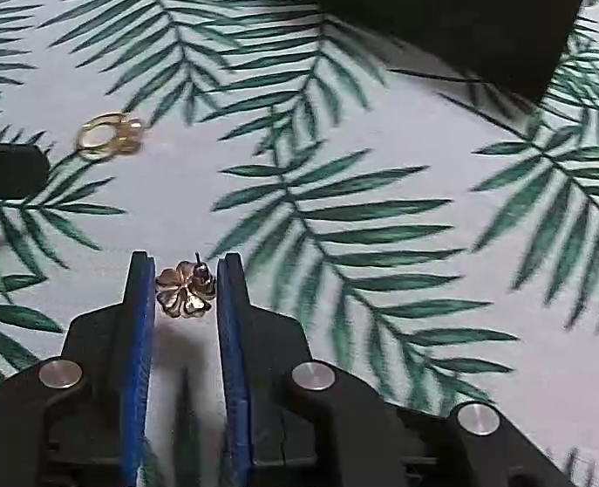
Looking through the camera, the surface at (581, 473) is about 5.2 inches away.
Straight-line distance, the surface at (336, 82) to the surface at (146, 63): 3.1 inches.
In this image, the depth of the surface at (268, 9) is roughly 9.2 inches.
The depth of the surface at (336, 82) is 8.2 inches.
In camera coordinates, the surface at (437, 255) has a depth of 6.7 inches.
